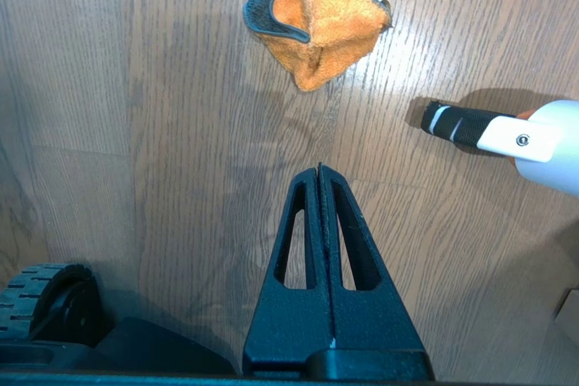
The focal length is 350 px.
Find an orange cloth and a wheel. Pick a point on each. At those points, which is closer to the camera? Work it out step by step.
Orange cloth: pixel (342, 21), depth: about 31.6 cm
Wheel: pixel (25, 301), depth: about 39.3 cm
Comparison: 31.6 < 39.3
Answer: orange cloth
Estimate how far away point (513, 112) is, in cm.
40.8
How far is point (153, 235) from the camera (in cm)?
47.9
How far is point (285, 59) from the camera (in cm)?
37.9
